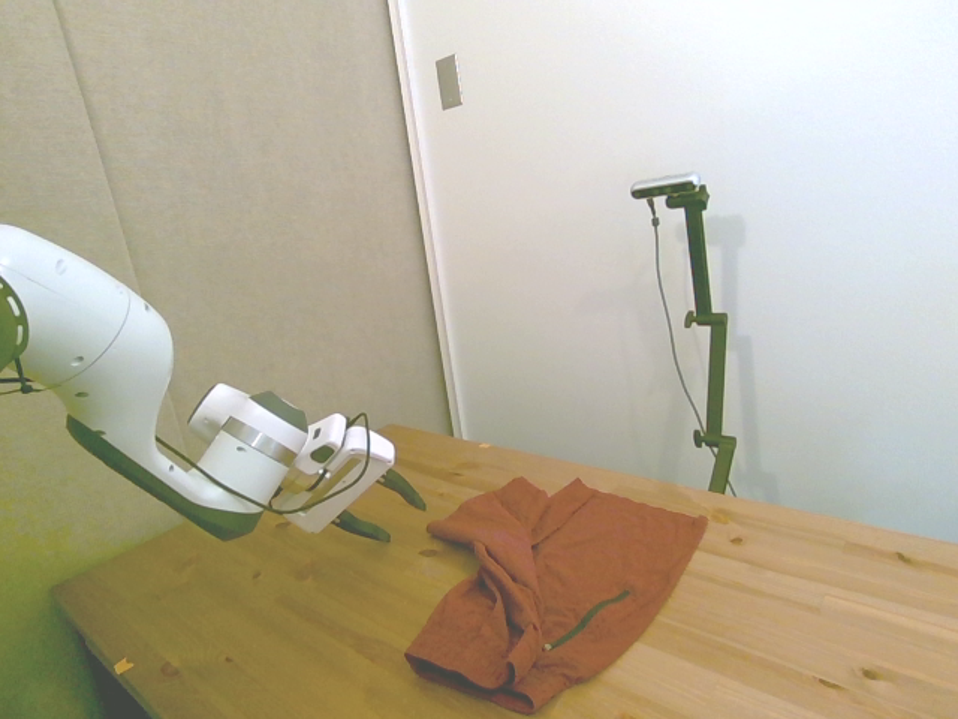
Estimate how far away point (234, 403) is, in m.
0.733
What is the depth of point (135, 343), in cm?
52.4
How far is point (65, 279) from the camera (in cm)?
47.4
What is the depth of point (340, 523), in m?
0.899
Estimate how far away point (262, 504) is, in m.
0.702
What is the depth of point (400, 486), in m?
0.873
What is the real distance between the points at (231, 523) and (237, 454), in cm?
7.7
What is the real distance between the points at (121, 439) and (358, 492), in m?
0.362
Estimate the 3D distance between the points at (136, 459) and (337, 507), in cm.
34.2
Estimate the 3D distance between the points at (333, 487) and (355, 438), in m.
0.092
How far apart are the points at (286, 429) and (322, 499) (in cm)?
19.7
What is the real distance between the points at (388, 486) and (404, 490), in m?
0.027
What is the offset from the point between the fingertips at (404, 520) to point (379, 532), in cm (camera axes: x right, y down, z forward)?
-4.0, 1.9, 0.2
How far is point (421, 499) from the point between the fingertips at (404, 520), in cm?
4.9
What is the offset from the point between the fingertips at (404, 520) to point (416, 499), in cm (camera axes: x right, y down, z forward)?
2.2, -3.9, -2.8
